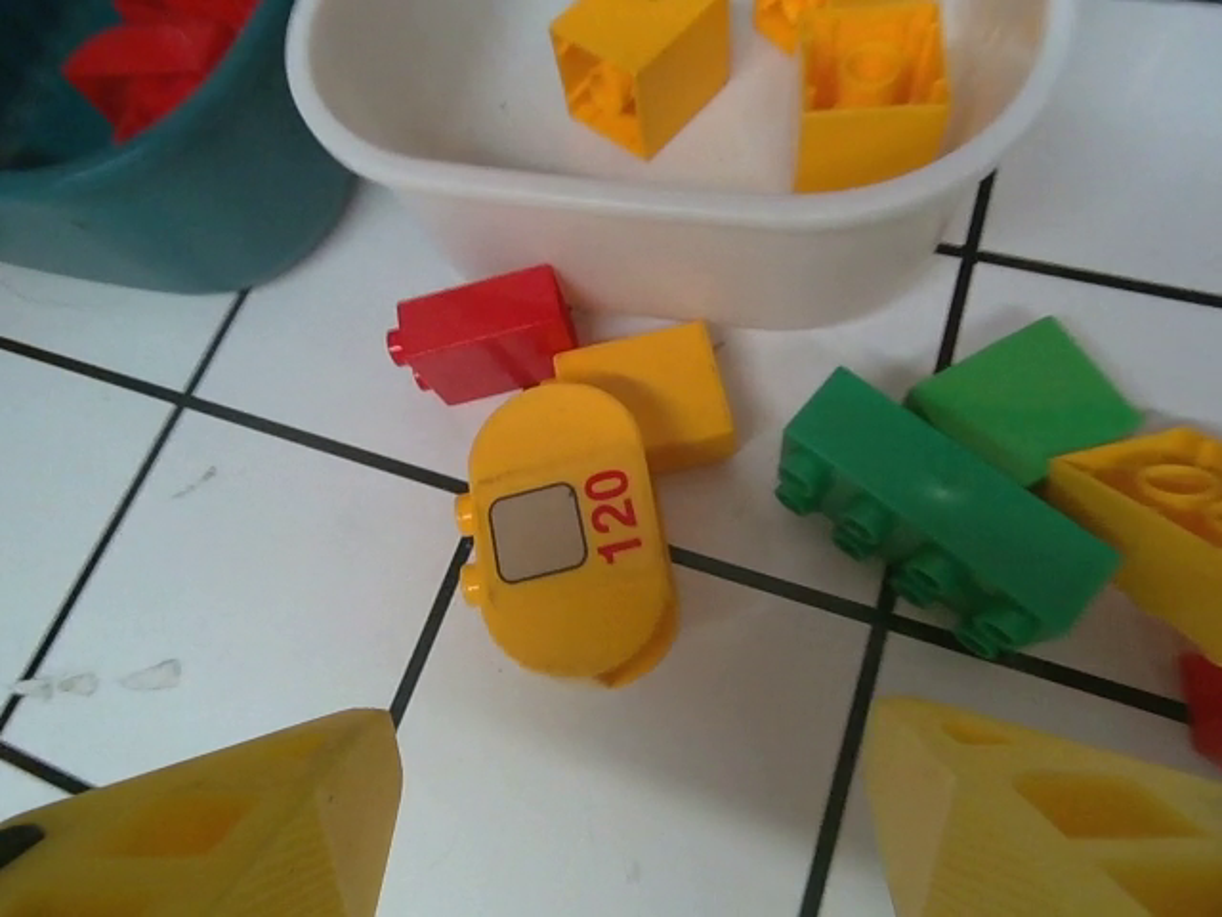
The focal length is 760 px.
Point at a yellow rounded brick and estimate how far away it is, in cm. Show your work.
Position in the image: (568, 535)
Endpoints: (563, 676), (581, 386)
Size in pixels = √((581 − 563)² + (676 − 386)²) = 291 px
Actual size ≈ 6.1 cm
Distance = focal length × actual size / size in pixels = 760 × 6.1 / 291 = 15.9 cm
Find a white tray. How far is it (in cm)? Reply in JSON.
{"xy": [669, 241], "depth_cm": 15.2}
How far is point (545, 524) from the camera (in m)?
0.155
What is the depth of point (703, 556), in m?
0.180
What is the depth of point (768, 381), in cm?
19.3
